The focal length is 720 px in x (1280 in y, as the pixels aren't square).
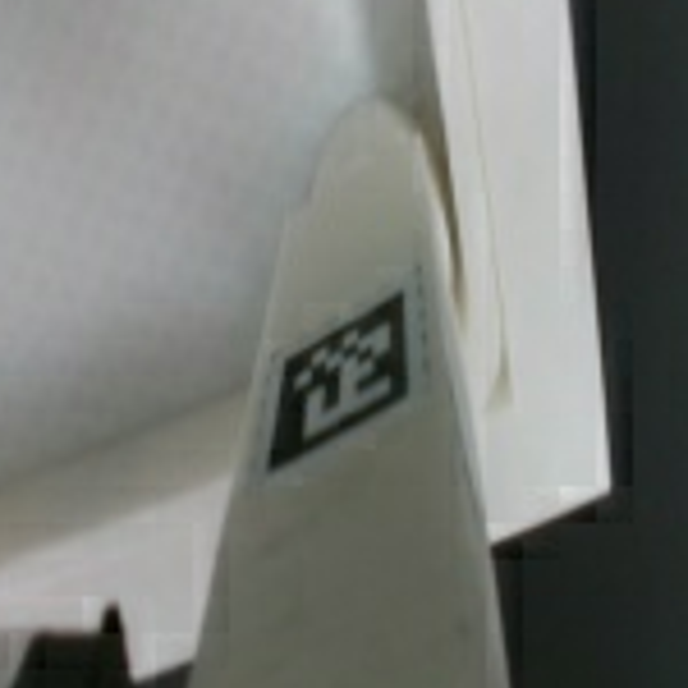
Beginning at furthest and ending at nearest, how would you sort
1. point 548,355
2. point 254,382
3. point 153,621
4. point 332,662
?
point 153,621 > point 548,355 > point 254,382 > point 332,662

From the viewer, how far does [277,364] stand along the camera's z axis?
0.375 ft

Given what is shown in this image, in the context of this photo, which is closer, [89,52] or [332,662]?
[332,662]

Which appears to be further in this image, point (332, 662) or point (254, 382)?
point (254, 382)

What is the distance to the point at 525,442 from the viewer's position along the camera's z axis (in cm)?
17.2

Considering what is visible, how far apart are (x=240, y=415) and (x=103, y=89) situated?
58 millimetres

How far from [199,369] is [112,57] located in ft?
0.166

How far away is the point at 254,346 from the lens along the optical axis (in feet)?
0.646

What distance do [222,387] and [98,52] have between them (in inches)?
2.27

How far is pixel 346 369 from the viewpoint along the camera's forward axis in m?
0.104

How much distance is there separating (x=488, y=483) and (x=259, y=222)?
0.227ft

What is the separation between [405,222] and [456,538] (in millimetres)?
57

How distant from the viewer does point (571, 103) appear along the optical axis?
152mm

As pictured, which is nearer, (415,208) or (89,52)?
(415,208)

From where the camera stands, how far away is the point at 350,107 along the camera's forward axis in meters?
0.179

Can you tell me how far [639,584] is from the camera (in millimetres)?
211

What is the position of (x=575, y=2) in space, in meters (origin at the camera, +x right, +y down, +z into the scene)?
(0.056, -0.047, 0.172)

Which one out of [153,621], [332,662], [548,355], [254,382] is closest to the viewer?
[332,662]

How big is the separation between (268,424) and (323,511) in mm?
21

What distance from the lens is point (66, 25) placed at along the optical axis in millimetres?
178

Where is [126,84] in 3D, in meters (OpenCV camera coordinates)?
(-0.054, -0.036, 0.181)

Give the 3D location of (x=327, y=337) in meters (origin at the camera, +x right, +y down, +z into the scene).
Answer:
(-0.002, -0.001, 0.113)

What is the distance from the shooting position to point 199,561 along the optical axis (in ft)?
0.608
